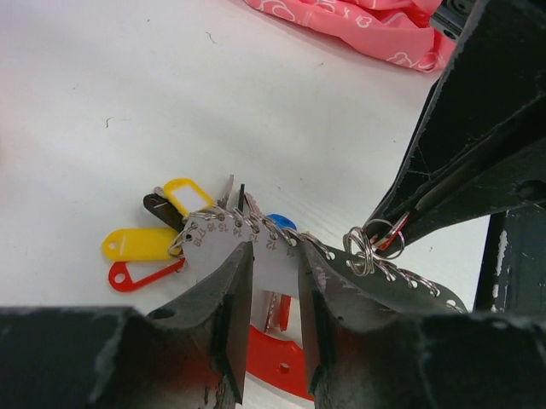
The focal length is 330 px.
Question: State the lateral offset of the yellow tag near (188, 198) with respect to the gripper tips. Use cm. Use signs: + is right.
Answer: -5.5

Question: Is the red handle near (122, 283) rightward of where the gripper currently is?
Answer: No.

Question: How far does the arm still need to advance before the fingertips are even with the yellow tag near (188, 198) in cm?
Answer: 6.0

